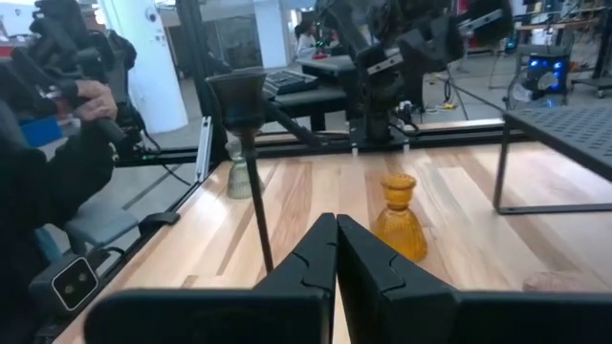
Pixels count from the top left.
Point to a person, then give the depth in cm.
Answer:
72,176, 62cm
For this image, determine the depth of pixel 151,111. No need to be exact.
Answer:
363cm
